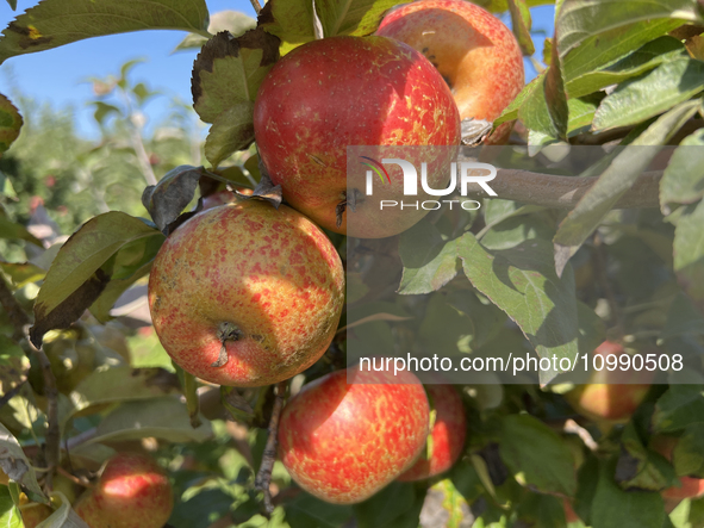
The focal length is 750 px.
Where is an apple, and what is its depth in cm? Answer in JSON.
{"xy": [349, 117], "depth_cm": 30.2}
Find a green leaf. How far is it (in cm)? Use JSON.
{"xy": [616, 182], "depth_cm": 25.1}
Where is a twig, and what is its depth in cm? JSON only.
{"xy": [568, 188], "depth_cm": 32.1}
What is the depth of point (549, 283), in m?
0.345
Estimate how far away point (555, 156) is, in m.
0.467
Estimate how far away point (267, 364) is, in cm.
31.9
